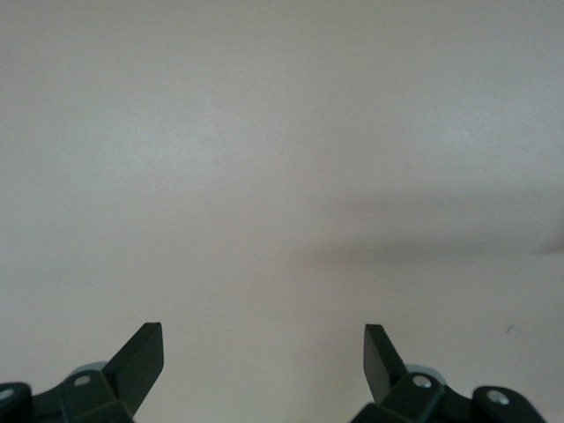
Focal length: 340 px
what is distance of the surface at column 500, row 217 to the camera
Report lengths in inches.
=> 24.0in
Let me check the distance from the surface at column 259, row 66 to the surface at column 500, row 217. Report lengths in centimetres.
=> 50.4cm
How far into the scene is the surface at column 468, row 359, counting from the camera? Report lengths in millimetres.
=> 644mm
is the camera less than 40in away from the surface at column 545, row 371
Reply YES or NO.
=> YES
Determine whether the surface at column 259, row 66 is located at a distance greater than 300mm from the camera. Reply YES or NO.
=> YES
